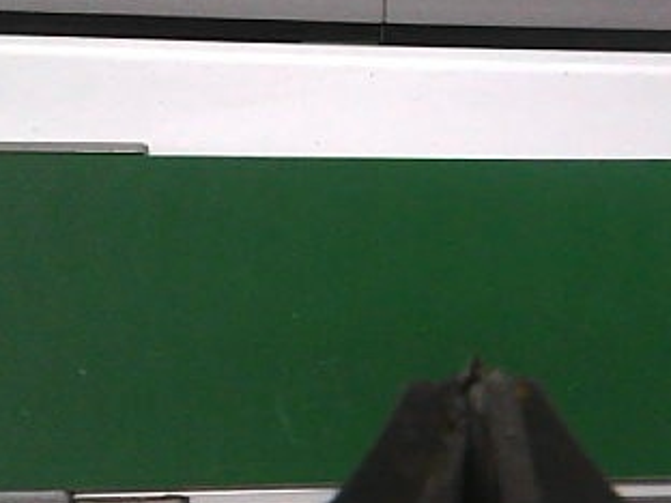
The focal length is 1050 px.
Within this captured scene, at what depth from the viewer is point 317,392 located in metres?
0.353

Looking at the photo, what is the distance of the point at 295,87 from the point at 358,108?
0.037 metres

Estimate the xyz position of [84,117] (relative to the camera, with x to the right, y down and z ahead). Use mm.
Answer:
(-125, -68, 549)

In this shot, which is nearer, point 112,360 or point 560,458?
point 560,458

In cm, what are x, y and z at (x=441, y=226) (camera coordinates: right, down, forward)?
(4.1, -0.9, 40.2)

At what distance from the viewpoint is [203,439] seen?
342 mm

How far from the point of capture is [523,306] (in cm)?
37.5

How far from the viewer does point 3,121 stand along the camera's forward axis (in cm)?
54.7

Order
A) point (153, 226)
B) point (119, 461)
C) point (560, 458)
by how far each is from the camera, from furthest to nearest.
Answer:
1. point (153, 226)
2. point (119, 461)
3. point (560, 458)

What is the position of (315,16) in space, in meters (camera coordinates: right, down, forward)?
(-0.011, -0.131, 0.588)

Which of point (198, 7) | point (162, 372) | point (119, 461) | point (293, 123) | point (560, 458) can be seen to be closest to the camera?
point (560, 458)

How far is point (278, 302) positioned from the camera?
37.9cm

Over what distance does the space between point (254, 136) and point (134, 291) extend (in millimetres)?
173

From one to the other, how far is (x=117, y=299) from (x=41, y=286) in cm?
2.7

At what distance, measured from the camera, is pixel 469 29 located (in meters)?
0.589

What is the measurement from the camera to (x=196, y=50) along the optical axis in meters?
0.586

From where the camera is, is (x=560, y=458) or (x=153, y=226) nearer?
(x=560, y=458)

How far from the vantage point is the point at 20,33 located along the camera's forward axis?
0.608 meters

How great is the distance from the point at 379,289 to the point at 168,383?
0.080 meters

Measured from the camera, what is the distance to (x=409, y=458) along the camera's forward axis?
9.5cm

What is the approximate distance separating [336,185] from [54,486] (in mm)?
153

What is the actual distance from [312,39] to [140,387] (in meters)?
0.294

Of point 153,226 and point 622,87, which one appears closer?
point 153,226
